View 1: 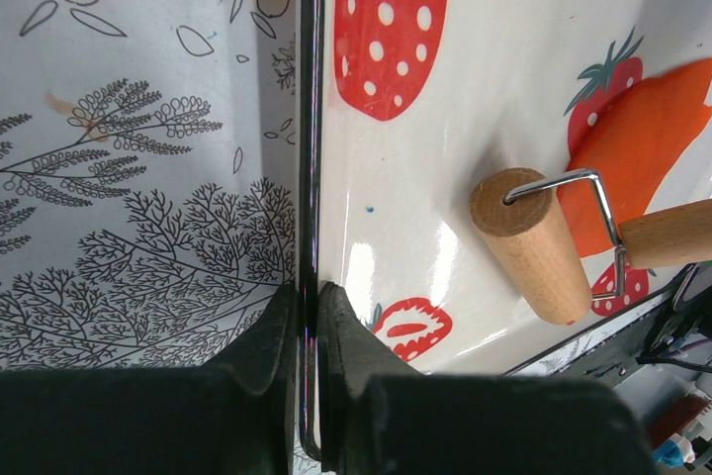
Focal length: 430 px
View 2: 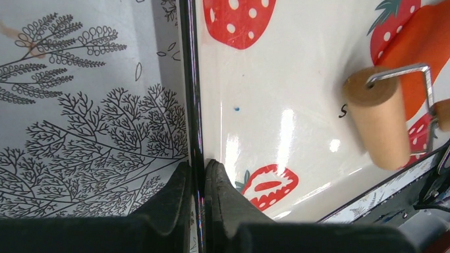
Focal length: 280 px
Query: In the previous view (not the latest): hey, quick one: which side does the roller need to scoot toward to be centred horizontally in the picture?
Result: Left
